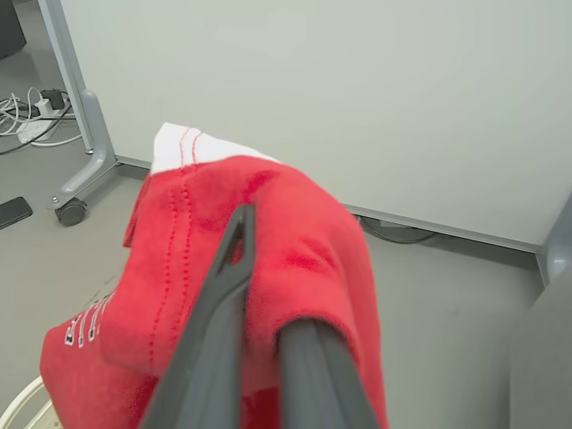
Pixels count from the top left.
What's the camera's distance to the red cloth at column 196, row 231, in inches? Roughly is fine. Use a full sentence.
The distance between the lens and the red cloth at column 196, row 231 is 4 inches.
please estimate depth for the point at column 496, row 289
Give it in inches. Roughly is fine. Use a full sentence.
The point at column 496, row 289 has a depth from the camera of 29 inches.
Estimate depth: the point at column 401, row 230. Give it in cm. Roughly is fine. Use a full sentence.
The range from the camera to the point at column 401, row 230 is 83 centimetres.
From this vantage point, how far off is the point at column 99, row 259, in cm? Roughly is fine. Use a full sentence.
The depth of the point at column 99, row 259 is 76 centimetres.
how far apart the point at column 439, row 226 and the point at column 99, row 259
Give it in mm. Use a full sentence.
The distance of the point at column 439, row 226 from the point at column 99, row 259 is about 671 millimetres.
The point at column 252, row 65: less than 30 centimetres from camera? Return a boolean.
false
